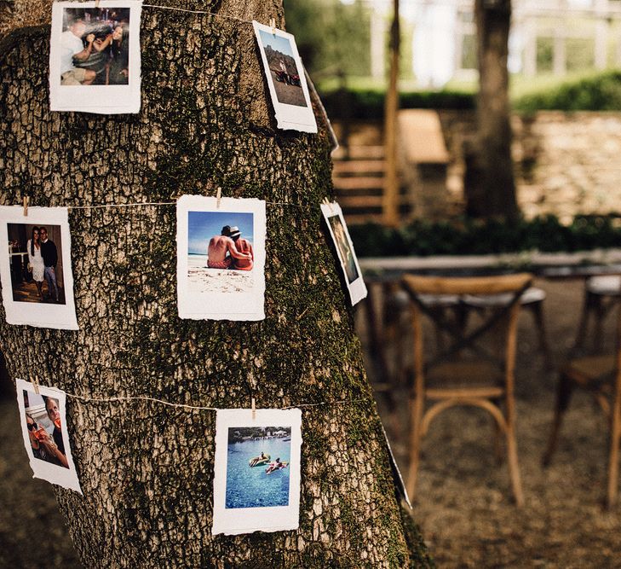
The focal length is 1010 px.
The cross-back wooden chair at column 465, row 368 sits 3.96 m from the camera.
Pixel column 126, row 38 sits 2.14 m from the camera.
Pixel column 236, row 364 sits 2.21 m from the camera.
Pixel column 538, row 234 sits 5.06 m from the camera.
